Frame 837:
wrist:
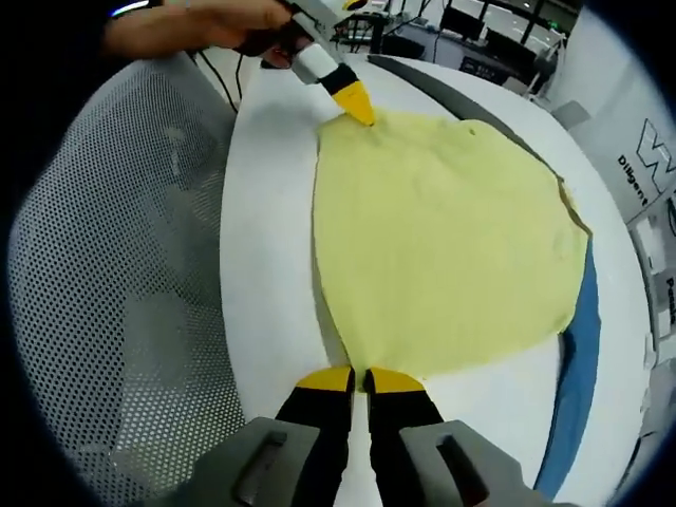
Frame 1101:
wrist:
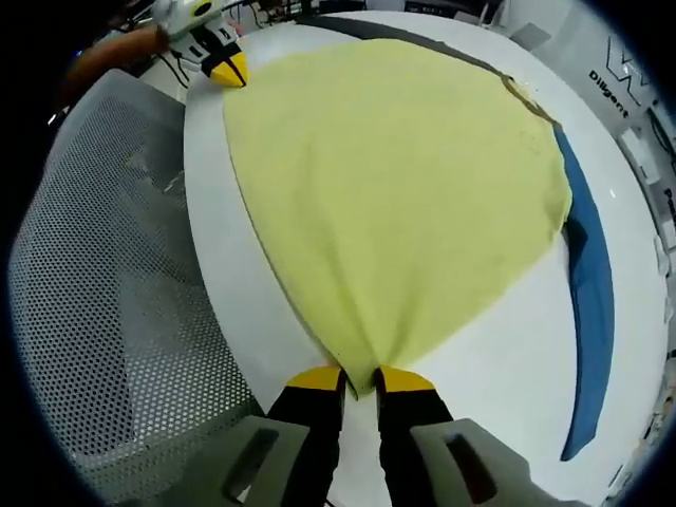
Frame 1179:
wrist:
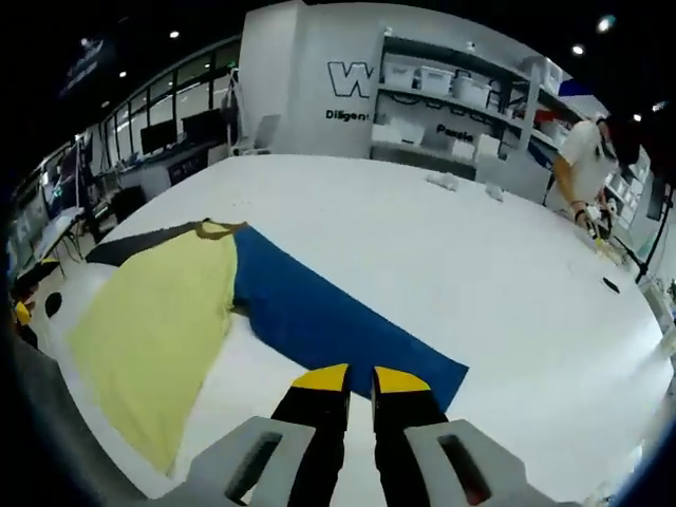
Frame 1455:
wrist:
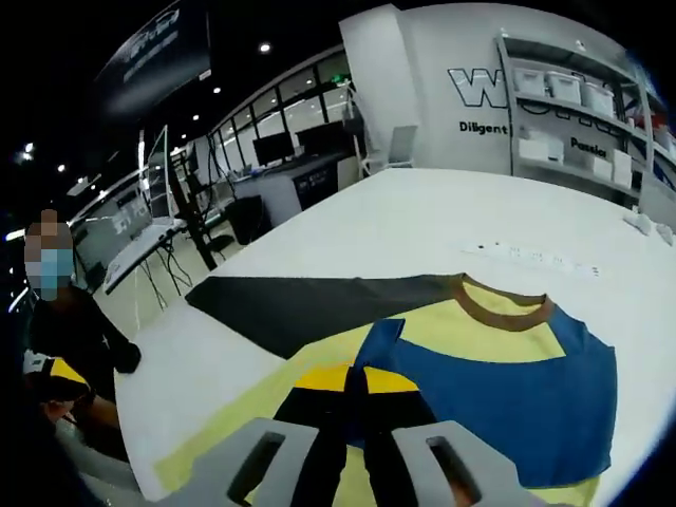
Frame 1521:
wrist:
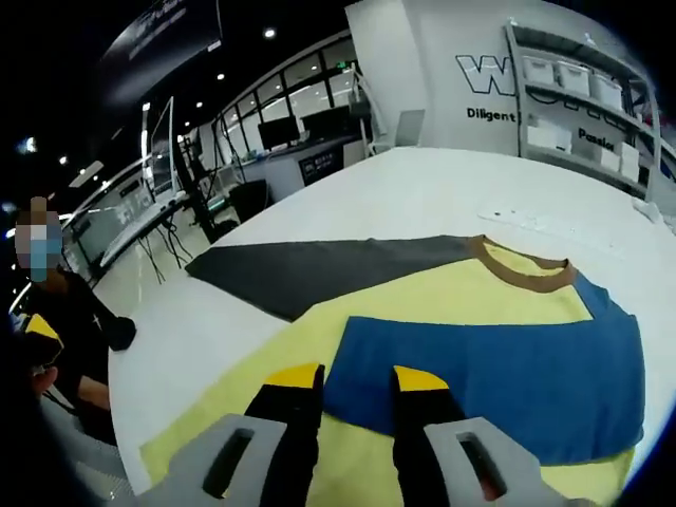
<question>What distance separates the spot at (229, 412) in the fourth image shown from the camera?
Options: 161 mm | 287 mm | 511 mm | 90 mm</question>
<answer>161 mm</answer>
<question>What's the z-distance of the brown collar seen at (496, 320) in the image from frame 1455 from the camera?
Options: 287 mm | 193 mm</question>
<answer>193 mm</answer>
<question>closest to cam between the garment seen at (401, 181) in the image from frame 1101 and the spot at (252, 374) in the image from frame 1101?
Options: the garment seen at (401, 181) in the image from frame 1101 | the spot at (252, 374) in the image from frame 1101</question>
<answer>the spot at (252, 374) in the image from frame 1101</answer>
